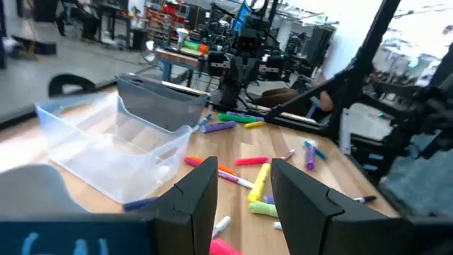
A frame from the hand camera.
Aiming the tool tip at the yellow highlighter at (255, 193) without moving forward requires 3 cm right and 17 cm down.
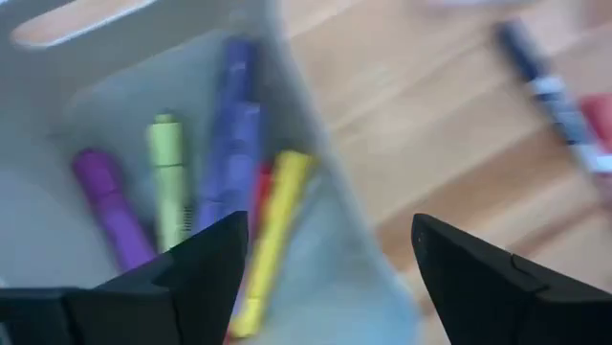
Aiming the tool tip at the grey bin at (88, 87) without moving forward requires 13 cm left and 4 cm up.
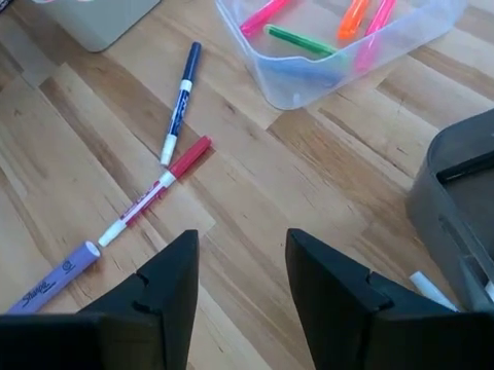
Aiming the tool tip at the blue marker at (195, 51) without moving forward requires 3 cm left and 6 cm up.
